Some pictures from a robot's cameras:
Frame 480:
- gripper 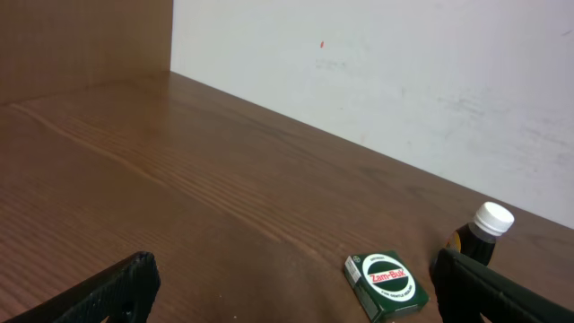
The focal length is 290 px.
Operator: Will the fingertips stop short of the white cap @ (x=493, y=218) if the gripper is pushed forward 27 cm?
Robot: no
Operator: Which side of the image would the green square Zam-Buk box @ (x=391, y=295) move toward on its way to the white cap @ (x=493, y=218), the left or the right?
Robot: right
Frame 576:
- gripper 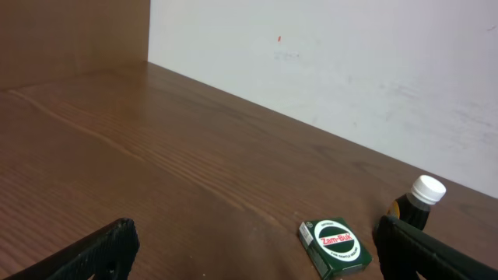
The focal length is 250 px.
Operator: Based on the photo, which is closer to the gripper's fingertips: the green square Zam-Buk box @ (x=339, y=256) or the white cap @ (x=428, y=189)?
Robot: the green square Zam-Buk box
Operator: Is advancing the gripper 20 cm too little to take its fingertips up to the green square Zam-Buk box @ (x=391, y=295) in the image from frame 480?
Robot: no
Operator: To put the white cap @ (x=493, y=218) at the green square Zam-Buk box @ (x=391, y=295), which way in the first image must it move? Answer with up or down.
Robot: down
